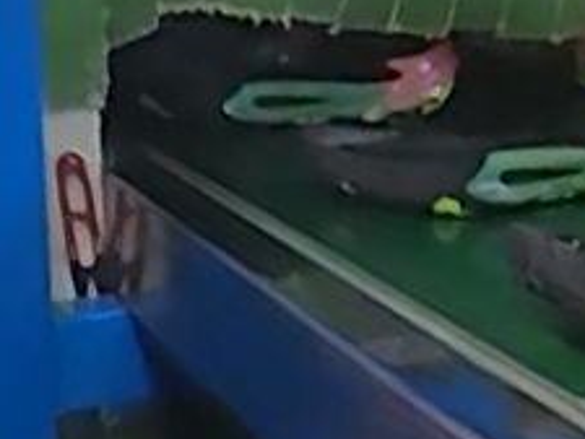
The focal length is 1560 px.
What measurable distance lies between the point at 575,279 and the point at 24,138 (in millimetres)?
466

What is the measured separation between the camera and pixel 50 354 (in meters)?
0.978

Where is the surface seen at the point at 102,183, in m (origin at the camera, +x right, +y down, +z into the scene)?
(-0.116, -0.023, 0.965)

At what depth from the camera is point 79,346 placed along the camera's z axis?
0.973 m

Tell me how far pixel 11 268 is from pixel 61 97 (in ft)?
0.378

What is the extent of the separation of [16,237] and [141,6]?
0.537 ft

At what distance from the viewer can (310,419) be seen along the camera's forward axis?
0.659m

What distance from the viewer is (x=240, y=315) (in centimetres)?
73.3

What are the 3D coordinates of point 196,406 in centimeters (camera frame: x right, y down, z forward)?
(-6.1, 11.9, 100.8)

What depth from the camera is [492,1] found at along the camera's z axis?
41.40 inches

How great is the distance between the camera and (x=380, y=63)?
3.764ft

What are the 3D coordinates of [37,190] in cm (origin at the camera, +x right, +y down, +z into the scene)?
(-15.7, -1.8, 97.2)

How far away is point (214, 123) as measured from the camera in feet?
3.628

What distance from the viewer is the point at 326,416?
637 millimetres

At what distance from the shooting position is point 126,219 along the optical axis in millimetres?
969

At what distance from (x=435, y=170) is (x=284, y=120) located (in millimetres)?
238
